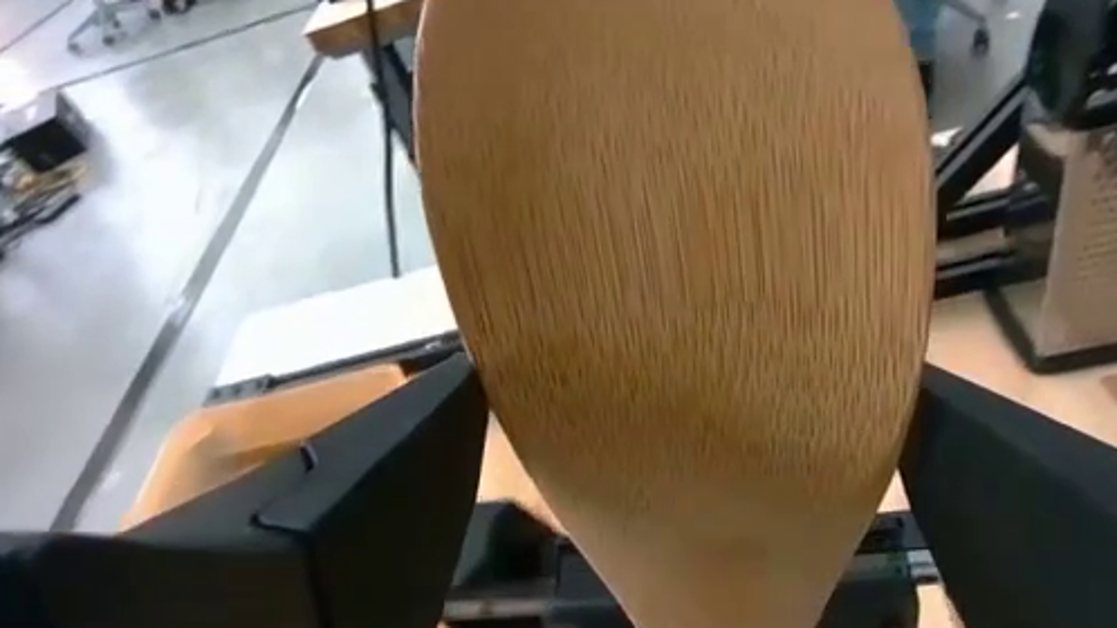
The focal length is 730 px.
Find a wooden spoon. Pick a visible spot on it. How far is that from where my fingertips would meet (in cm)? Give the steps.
Where the fingertips would meet: pixel (695, 405), depth: about 11.0 cm
Wooden spoon: pixel (676, 162), depth: about 8.6 cm
Forward = object depth - fingertip depth = 8.6 - 11.0 = -2.4 cm
Right of the fingertips: about -0.4 cm
Down from the fingertips: about -3.3 cm
Total distance = sqrt(forward^2 + right^2 + down^2) = sqrt((-2.4)^2 + (-0.4)^2 + (-3.3)^2) = 4.1 cm
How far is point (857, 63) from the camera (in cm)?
8.1
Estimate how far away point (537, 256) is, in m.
0.09
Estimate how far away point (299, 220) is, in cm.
267.1
